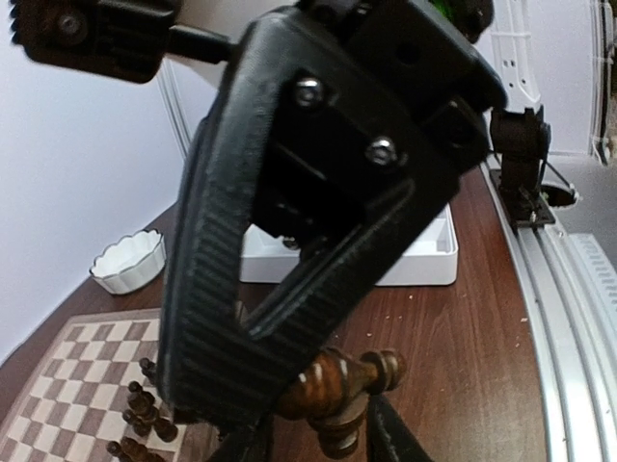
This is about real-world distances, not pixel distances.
How far off is the spot at (377, 174) from the spot at (360, 13)? Answer: about 41 mm
I'd like the distance from the camera to the spot at (377, 174). Answer: about 73 mm
Does the camera see the spot at (156, 58) at a greater distance than the spot at (74, 214)? Answer: no
dist the spot at (434, 88) to the spot at (156, 58)? Answer: about 75 mm
From where the camera stands, is the spot at (536, 254) or the spot at (434, 88) closer? Answer: the spot at (434, 88)
Please verify whether the lens is less than 100 mm from the spot at (338, 114). Answer: yes
How far away does the spot at (360, 13) sit from the point where this was shot? Answer: about 65 mm
